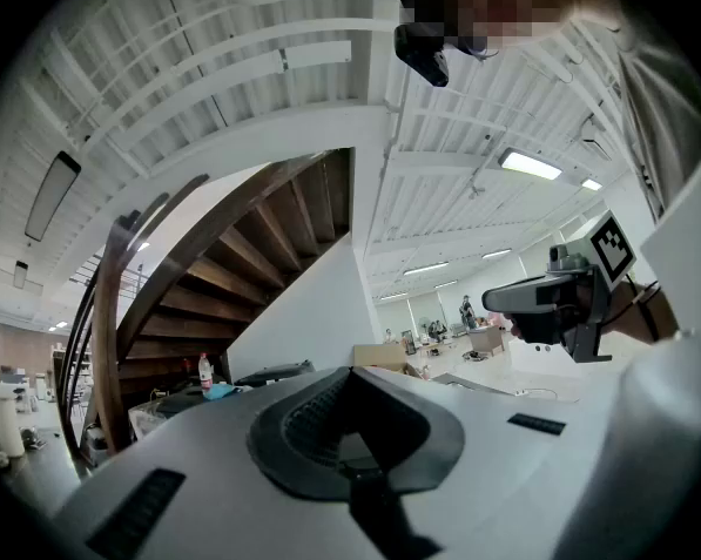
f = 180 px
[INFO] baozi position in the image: Not visible.
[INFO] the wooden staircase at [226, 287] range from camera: 3.8 feet.
